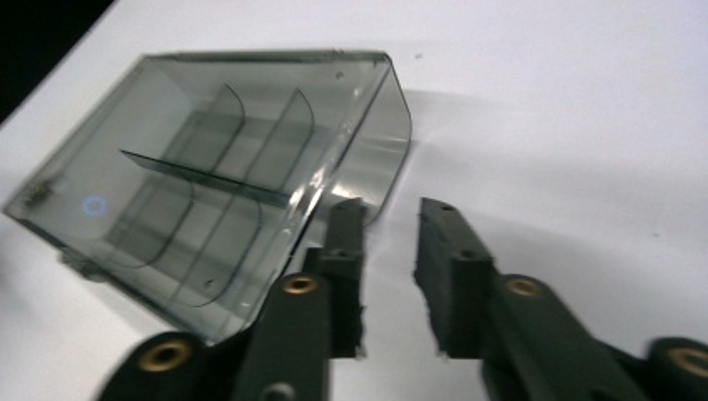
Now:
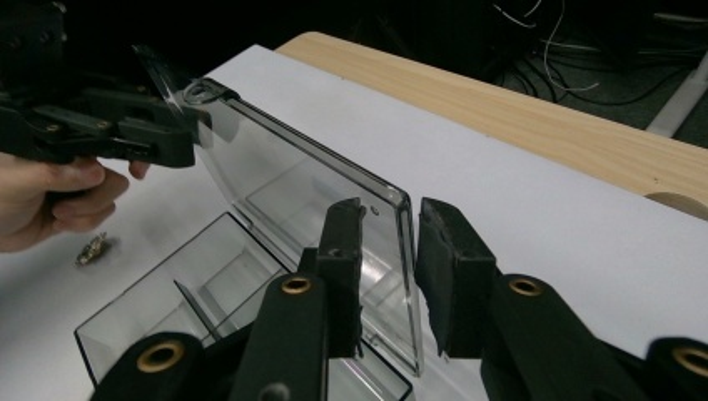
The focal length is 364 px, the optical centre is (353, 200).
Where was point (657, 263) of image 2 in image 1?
out of view
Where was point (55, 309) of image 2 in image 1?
[18, 256]
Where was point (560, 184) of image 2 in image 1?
out of view
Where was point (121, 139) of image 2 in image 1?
out of view
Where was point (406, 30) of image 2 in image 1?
out of view
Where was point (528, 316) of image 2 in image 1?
on the gripper
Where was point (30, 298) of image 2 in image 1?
out of view
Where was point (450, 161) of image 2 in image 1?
out of view
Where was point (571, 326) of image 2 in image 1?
on the gripper
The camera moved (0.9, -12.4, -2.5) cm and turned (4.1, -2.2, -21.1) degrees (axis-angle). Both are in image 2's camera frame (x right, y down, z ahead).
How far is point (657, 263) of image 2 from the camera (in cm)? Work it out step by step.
In image 1: out of view, so can't triangulate
Estimated depth ~ 23.0 cm
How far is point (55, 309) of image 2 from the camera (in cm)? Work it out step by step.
In image 1: (18, 256)
Lens distortion: small
Without the rotation = (18, 256) rotated by (-4.1, 2.2, 21.1) degrees = (40, 161)
Disparity in y = 161 - 309 = -148 px
Pixels from centre = 161 - 200 = -39 px
Depth = (focal length * move down - pixels from centre * move ahead) / disparity = (364 * (-12.4) - (-39) * (-2.5)) / (-148) = (-4513.6 - 97.5) / (-148) = -4611.1 / (-148) = 31.2 cm
